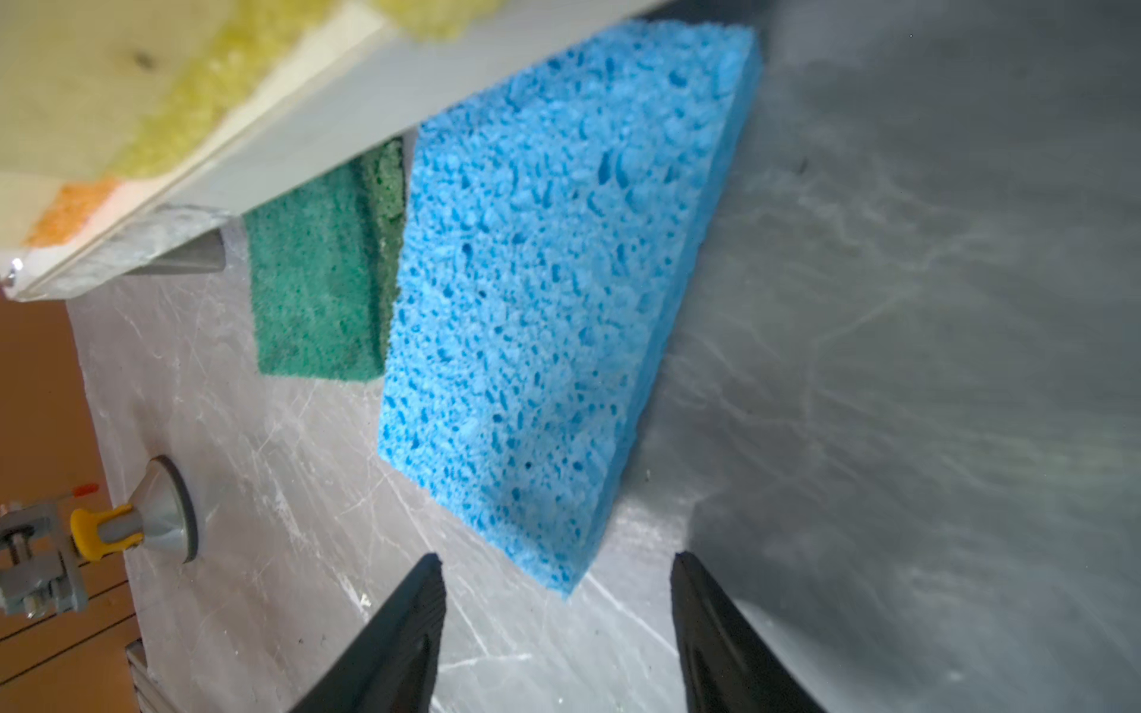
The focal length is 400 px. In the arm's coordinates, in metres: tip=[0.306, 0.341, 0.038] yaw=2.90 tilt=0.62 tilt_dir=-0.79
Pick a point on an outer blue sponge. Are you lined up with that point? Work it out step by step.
Outer blue sponge: at (568, 174)
Where the gripper would land, going straight down: (566, 557)
Gap right in the picture ≈ 0.001 m
Gap up in the picture ≈ 0.085 m
Picture right, in the arm's axes = (cos(yaw), sin(yaw)) = (cos(2.90), sin(2.90)) = (-0.971, 0.239)
Picture up, in the arm's axes = (-sin(yaw), cos(yaw)) = (-0.239, -0.971)
Move = gap right × picture right + gap up × picture up = 0.001 × (-0.971, 0.239) + 0.085 × (-0.239, -0.971) = (-0.021, -0.082) m
Target = tip + move = (0.306, 0.341) + (-0.021, -0.082) = (0.285, 0.259) m
Distance to move = √((-0.021)² + (-0.082)²) = 0.085 m
Lined up (within 0.02 m)? 0.085 ≥ 0.02, so no
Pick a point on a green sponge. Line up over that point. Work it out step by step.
Green sponge: at (327, 236)
Where the gripper would land, going straight down: (566, 557)
Gap right in the picture ≈ -0.083 m
Gap up in the picture ≈ 0.076 m
Picture right, in the arm's axes = (cos(yaw), sin(yaw)) = (cos(2.90), sin(2.90)) = (-0.971, 0.239)
Picture up, in the arm's axes = (-sin(yaw), cos(yaw)) = (-0.239, -0.971)
Move = gap right × picture right + gap up × picture up = -0.083 × (-0.971, 0.239) + 0.076 × (-0.239, -0.971) = (0.062, -0.094) m
Target = tip + move = (0.306, 0.341) + (0.062, -0.094) = (0.368, 0.247) m
Distance to move = √(0.062² + (-0.094)²) = 0.113 m
Already lined up (within 0.02 m)? 0.113 ≥ 0.02, so no
